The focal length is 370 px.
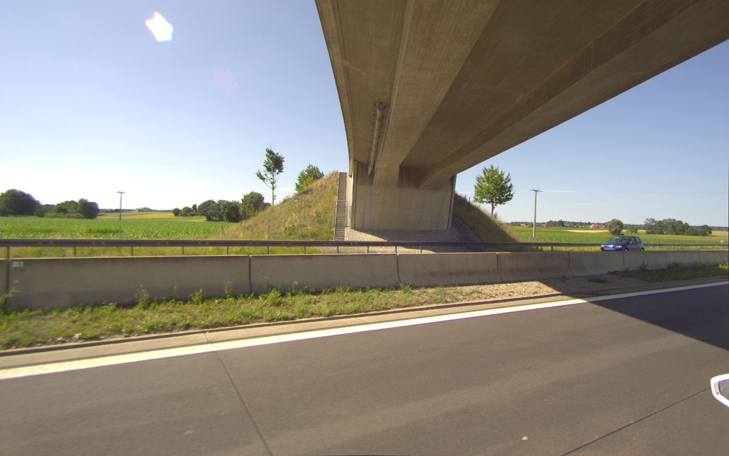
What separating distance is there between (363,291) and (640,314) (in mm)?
5352

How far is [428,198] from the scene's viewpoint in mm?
34571

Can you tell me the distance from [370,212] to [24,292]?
27.0 meters

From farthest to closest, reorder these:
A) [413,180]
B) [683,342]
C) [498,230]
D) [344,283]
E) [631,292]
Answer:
[498,230] → [413,180] → [631,292] → [344,283] → [683,342]

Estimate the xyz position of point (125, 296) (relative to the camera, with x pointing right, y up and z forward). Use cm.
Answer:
(-401, -104, 620)

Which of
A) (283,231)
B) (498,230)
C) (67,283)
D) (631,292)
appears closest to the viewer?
(67,283)

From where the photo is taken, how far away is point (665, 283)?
1198 cm

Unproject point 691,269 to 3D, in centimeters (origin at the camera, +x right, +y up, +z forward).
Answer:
(1343, -154, 1551)

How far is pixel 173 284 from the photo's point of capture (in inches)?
259

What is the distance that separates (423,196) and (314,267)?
27293mm

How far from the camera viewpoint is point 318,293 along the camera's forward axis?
297 inches

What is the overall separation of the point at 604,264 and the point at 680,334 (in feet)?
29.3

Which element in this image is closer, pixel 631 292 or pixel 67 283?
pixel 67 283

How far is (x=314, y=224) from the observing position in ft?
102

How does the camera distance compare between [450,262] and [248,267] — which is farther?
[450,262]

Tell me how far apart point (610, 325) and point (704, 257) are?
1769 centimetres

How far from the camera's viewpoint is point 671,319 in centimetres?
664

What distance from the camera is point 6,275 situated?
216 inches

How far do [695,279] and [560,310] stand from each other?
9283mm

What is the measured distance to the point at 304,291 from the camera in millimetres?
7586

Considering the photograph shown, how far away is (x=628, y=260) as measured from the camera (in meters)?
14.8

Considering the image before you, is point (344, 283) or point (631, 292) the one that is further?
point (631, 292)

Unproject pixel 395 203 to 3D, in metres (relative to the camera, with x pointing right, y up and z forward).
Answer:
(2.51, 2.31, 32.98)
